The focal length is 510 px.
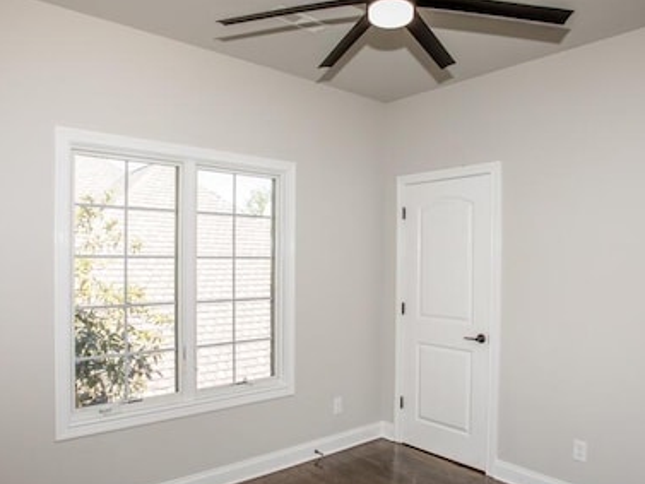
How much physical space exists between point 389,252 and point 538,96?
1.64m

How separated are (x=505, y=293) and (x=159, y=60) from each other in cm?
272

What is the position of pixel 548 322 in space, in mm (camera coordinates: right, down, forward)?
(1479, 530, 3306)

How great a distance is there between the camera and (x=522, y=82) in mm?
3509

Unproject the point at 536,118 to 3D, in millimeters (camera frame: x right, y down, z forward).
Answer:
(1426, -814, 3430)

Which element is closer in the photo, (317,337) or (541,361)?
(541,361)

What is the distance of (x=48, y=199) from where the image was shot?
108 inches

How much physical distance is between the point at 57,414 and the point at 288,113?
2462 millimetres

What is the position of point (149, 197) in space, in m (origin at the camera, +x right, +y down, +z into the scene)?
(-1.07, -0.27, 3.19)

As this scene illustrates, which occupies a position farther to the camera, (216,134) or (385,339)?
(385,339)

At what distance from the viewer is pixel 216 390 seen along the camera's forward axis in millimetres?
3381

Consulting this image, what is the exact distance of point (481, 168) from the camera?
3705 millimetres

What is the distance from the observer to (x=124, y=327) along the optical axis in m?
3.04

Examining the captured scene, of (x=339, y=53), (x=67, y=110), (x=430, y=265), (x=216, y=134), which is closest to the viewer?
(x=339, y=53)

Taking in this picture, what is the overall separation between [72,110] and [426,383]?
10.2 ft

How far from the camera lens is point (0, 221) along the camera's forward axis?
102 inches

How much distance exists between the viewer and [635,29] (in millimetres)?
2972

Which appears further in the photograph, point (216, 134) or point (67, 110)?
point (216, 134)

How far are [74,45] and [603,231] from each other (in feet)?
10.6

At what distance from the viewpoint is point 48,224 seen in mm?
2736

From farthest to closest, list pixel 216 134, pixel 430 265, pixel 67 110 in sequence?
pixel 430 265, pixel 216 134, pixel 67 110

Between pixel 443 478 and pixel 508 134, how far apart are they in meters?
2.43

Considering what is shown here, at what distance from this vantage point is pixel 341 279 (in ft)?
13.4
